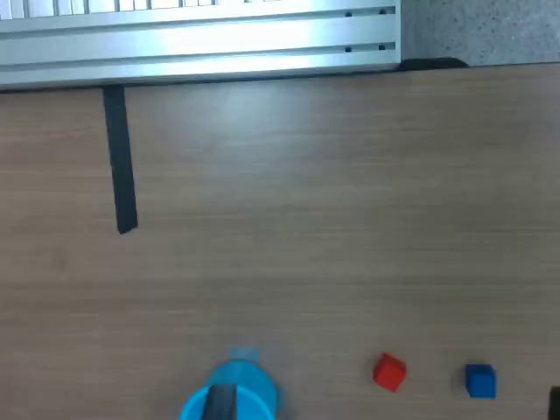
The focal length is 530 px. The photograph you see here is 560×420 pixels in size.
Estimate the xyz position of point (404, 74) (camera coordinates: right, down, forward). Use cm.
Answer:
(12.5, -13.6, 53.4)

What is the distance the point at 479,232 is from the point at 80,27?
43.8cm

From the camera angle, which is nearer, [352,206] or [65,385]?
[352,206]

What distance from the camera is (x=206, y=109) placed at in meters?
0.561

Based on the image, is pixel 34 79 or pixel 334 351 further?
pixel 334 351

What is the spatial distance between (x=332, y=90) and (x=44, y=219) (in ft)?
1.133

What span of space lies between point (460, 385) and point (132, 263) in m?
0.381

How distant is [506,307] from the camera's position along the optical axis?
0.562 meters

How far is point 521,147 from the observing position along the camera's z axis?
0.534 meters

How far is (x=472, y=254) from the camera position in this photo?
0.557 meters

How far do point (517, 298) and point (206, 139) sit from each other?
0.365 metres

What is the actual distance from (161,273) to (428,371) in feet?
1.018

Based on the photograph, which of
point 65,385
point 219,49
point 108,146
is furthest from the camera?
point 65,385

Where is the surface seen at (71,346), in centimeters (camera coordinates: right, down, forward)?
(-23.9, 15.5, 62.2)

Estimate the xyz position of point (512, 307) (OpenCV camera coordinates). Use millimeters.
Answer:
(242, 100, 562)

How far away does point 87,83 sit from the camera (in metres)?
0.529

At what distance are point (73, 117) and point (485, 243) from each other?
1.485 ft

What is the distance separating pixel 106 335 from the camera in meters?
0.615

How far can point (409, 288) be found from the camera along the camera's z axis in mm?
570

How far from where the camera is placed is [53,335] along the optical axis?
2.040 feet

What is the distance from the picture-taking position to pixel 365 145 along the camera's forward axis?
1.802 ft

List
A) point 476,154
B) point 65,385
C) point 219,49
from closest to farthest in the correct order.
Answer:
point 219,49 → point 476,154 → point 65,385
